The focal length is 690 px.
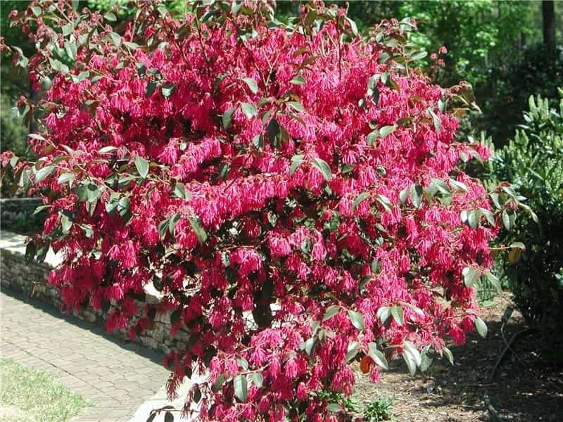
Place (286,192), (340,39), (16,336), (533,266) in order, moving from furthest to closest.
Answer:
(16,336), (533,266), (340,39), (286,192)

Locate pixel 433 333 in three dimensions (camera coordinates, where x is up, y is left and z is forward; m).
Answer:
(-0.63, -0.78, 3.52)

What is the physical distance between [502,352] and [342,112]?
10.6ft

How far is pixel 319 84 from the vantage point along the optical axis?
3.36m

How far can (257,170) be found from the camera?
132 inches

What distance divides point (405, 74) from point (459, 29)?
10979 mm

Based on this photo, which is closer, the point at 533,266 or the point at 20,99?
the point at 20,99

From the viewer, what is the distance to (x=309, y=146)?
3.19 metres

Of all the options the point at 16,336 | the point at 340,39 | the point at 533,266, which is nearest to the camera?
the point at 340,39

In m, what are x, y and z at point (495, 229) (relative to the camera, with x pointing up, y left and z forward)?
(-0.10, -1.19, 3.81)

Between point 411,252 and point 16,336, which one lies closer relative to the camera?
point 411,252

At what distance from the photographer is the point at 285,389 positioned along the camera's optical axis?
3164 mm

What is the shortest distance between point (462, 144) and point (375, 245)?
710 mm

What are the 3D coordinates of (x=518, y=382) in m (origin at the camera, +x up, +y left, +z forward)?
(-1.35, -1.87, 5.43)

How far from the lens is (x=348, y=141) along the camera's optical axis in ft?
11.4

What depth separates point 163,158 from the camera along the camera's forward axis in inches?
133

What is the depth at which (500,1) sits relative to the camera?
14.9 m

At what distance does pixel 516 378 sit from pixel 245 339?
292 centimetres

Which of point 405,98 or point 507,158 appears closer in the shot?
point 405,98

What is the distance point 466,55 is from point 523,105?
251 centimetres

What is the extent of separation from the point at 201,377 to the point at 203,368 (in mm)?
2032

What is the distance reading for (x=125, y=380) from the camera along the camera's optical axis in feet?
19.5

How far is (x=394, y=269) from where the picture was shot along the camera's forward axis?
3.29 metres
